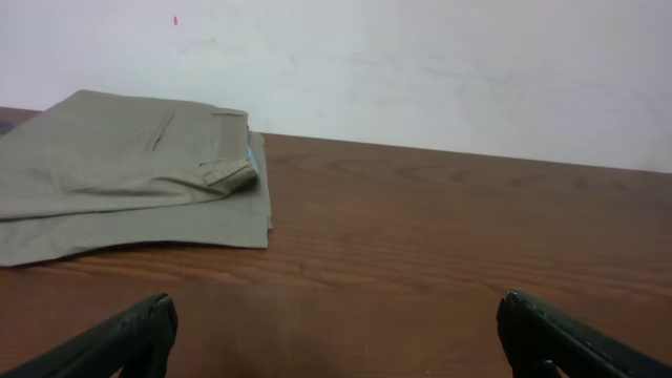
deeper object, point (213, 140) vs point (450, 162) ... point (450, 162)
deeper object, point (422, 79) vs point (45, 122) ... point (422, 79)
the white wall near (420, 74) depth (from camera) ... 55.9 centimetres
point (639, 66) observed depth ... 56.1 centimetres
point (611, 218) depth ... 50.9 centimetres
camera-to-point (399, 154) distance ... 60.2 centimetres
